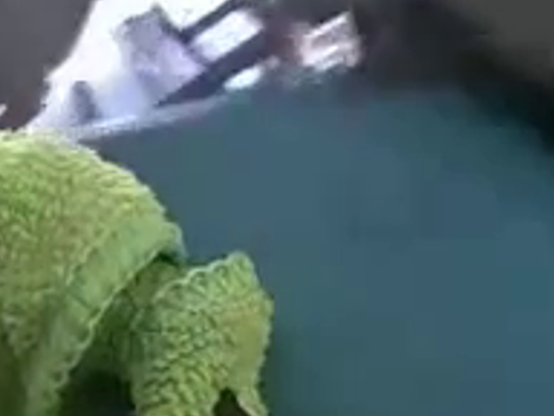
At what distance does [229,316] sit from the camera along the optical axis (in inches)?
4.05

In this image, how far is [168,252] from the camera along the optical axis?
104 mm

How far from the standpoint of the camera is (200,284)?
10.3 cm

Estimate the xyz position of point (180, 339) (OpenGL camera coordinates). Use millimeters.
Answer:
(-10, -13, -96)

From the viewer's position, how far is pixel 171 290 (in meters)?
0.101

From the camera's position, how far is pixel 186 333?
0.097m

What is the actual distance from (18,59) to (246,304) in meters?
0.391

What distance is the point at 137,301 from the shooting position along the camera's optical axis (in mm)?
101

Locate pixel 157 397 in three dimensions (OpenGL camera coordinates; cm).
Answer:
(-1.2, -1.9, -9.3)

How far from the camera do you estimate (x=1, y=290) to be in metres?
0.100

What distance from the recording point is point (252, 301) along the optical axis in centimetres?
10.8

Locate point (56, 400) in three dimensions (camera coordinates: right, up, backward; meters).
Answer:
(-0.022, -0.020, -0.093)

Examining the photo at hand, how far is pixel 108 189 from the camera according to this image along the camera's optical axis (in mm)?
102
